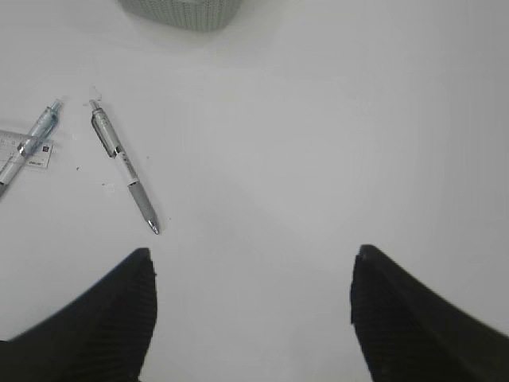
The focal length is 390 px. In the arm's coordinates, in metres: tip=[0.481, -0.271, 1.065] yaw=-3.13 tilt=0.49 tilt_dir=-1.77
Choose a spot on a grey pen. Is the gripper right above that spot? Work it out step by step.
Grey pen: pixel (101, 123)
Where the gripper would land: (217, 215)
Error right in the picture ≈ -0.114 m
Error up in the picture ≈ 0.093 m
Picture right, in the arm's axes = (cos(yaw), sin(yaw)) = (cos(-3.13), sin(-3.13)) = (-1.000, -0.012)
Picture up, in the arm's axes = (-sin(yaw), cos(yaw)) = (0.012, -1.000)
Move = error right × picture right + error up × picture up = -0.114 × (-1.000, -0.012) + 0.093 × (0.012, -1.000) = (0.115, -0.092) m
Goal = tip + move = (0.481, -0.271) + (0.115, -0.092) = (0.596, -0.363) m
Length of the move = √(0.115² + (-0.092)²) = 0.147 m
Lined up (within 0.02 m)? 0.147 ≥ 0.02, so no
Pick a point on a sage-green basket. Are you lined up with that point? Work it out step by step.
Sage-green basket: pixel (199, 15)
Where the gripper would land: (217, 215)
Error right in the picture ≈ -0.018 m
Error up in the picture ≈ 0.193 m
Picture right, in the arm's axes = (cos(yaw), sin(yaw)) = (cos(-3.13), sin(-3.13)) = (-1.000, -0.012)
Picture up, in the arm's axes = (-sin(yaw), cos(yaw)) = (0.012, -1.000)
Move = error right × picture right + error up × picture up = -0.018 × (-1.000, -0.012) + 0.193 × (0.012, -1.000) = (0.020, -0.193) m
Goal = tip + move = (0.481, -0.271) + (0.020, -0.193) = (0.501, -0.464) m
Length of the move = √(0.020² + (-0.193)²) = 0.194 m
Lined up (within 0.02 m)? 0.194 ≥ 0.02, so no
